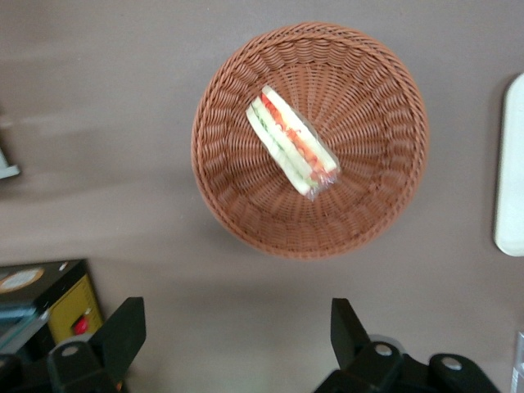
Can you tell me whether the sandwich or the round reddish-brown basket at (368,107) is smaller in real life?
the sandwich
If the round reddish-brown basket at (368,107) were picked up and set down at the red button, which way would it have moved across the image: left or right?
left
With respect to the red button, does the sandwich appear down or up in the frame?
up
Which 3D move takes the sandwich at (291,141) to the round reddish-brown basket at (368,107), stated as camera left/right, up/down and forward/back distances? Roughly is fine.
11 centimeters right, 6 centimeters up, 6 centimeters forward
